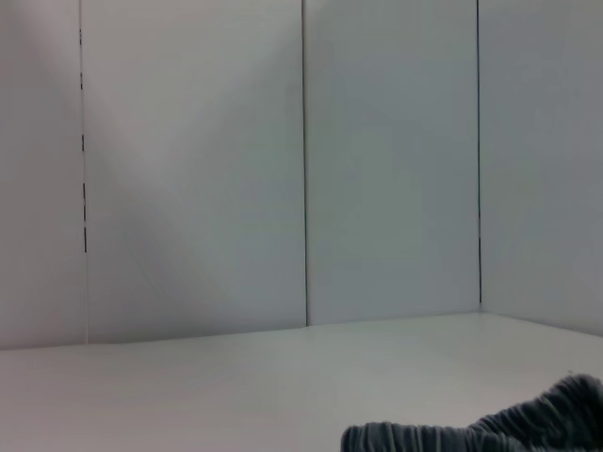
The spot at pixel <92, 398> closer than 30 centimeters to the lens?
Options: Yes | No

No

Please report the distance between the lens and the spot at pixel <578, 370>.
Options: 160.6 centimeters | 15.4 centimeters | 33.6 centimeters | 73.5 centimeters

73.5 centimeters

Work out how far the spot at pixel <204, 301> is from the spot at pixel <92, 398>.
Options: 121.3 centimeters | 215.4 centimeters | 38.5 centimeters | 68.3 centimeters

38.5 centimeters

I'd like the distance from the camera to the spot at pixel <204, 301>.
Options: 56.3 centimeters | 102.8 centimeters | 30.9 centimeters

102.8 centimeters

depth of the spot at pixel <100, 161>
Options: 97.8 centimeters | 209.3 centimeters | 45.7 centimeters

97.8 centimeters

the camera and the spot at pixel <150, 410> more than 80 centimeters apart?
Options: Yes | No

No

